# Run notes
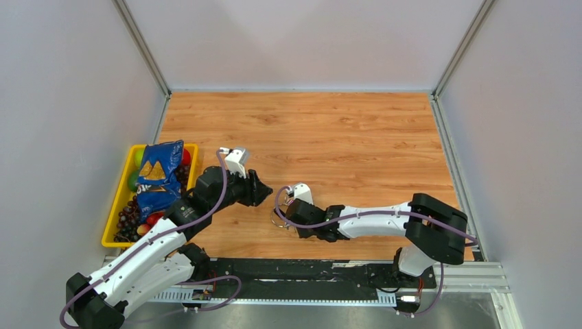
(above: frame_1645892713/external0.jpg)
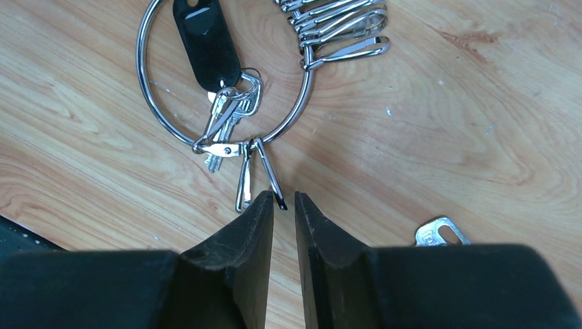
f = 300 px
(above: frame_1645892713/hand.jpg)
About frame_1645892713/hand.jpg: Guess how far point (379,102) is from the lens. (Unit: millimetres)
135 millimeters
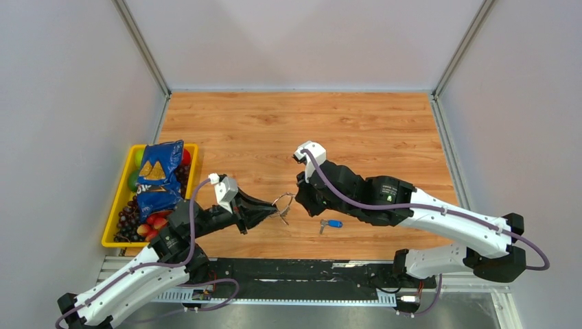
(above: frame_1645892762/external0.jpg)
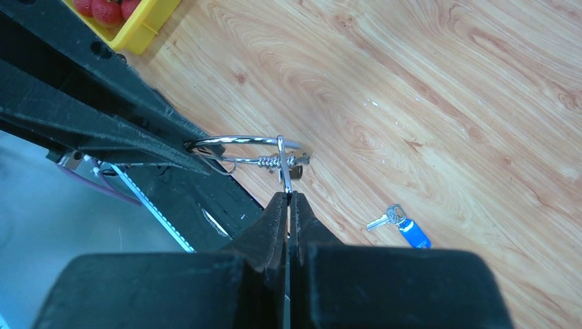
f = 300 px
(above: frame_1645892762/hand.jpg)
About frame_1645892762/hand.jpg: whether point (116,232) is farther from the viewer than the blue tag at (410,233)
Yes
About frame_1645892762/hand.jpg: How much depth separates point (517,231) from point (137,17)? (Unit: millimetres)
54 millimeters
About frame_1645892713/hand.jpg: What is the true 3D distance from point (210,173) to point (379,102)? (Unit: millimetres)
91 millimeters
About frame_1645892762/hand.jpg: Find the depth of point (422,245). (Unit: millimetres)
374 millimeters
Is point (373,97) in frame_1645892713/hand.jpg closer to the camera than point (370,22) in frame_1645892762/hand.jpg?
Yes
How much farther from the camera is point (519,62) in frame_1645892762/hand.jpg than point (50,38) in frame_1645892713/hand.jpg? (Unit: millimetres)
220 millimeters
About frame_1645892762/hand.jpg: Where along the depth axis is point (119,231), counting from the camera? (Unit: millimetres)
471 millimeters
